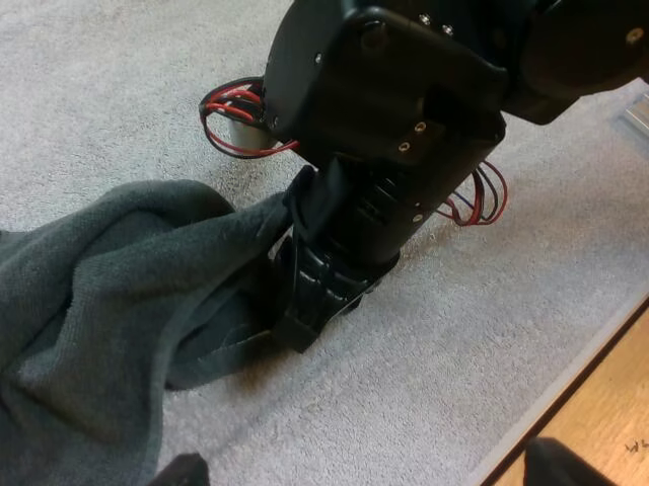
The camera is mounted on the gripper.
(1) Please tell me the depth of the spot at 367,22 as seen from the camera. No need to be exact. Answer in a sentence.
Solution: The spot at 367,22 appears at a camera distance of 7 in.
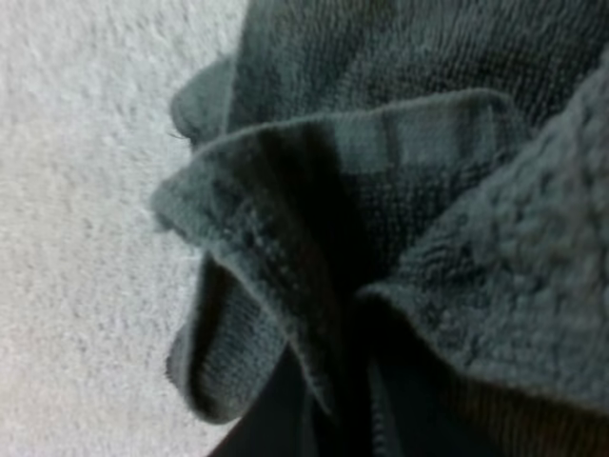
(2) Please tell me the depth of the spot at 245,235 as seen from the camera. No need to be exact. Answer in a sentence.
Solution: The spot at 245,235 appears at a camera distance of 5 in.
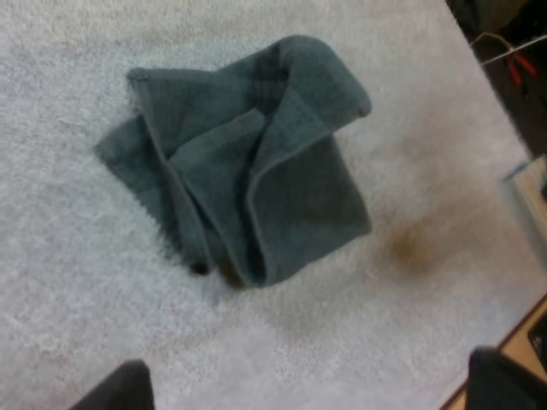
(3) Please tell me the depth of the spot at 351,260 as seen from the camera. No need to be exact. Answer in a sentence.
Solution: The spot at 351,260 appears at a camera distance of 13 in.
